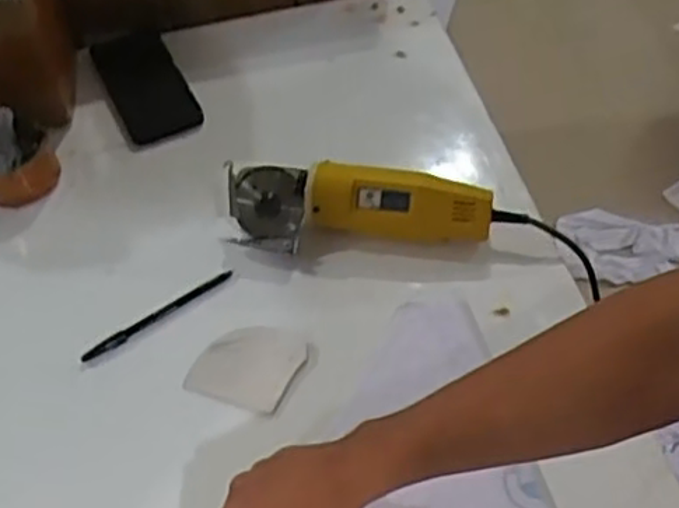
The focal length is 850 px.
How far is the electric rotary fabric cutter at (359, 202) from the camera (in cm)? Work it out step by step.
Edges: (228, 209), (494, 203)
Real size across the line of sight ≈ 24.5 cm
Size in pixels = √((494 - 228)² + (209 - 203)²) = 266 px
Depth = focal length × real size / size in pixels = 850 × 24.5 / 266 = 78.3 cm
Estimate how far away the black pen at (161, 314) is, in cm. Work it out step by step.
Edges: (80, 360), (233, 273)
Real size across the line of sight ≈ 15.4 cm
Size in pixels = √((233 - 80)² + (360 - 273)²) = 176 px
Depth = focal length × real size / size in pixels = 850 × 15.4 / 176 = 74.4 cm
